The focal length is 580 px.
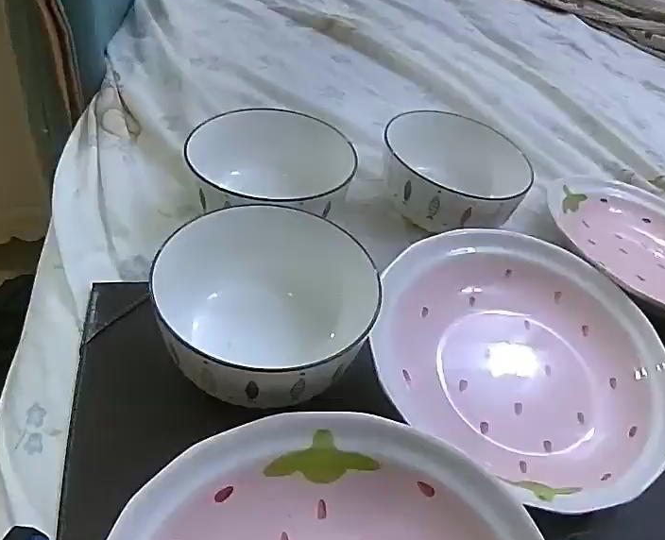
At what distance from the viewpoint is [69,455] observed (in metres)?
0.258

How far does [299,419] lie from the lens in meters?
0.250

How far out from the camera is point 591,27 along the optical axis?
0.870m

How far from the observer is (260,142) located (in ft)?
1.366

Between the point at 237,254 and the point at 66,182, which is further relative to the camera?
the point at 66,182

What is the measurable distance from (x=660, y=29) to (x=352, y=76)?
0.682m

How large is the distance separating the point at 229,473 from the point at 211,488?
0.010 m

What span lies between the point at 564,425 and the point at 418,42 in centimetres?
50.3

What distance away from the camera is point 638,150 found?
53.9 cm

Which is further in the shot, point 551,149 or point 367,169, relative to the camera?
point 551,149

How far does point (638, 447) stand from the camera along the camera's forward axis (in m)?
0.285

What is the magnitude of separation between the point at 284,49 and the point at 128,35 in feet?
0.548

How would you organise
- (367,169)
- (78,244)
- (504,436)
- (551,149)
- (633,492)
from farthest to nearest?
(551,149), (367,169), (78,244), (504,436), (633,492)

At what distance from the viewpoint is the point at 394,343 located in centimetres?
31.2

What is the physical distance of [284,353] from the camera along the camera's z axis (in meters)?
0.310

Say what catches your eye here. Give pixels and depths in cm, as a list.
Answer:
- white sheet (487,47): 68.8 cm

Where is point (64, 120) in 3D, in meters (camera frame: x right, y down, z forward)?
(-0.239, -0.145, 0.481)

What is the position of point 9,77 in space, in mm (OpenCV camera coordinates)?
(-406, -266, 644)
